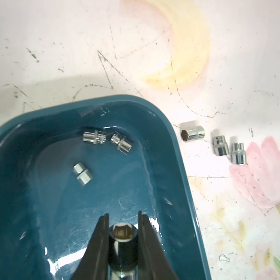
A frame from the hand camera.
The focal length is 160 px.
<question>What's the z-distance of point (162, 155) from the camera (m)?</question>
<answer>0.171</answer>
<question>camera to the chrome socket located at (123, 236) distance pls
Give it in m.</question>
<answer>0.080</answer>
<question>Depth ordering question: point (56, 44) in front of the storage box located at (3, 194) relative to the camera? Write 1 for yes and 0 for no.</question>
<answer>0</answer>
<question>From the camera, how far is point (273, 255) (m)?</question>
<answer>0.265</answer>
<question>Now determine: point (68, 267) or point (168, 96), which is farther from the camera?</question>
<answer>point (168, 96)</answer>
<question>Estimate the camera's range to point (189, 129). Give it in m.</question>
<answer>0.216</answer>
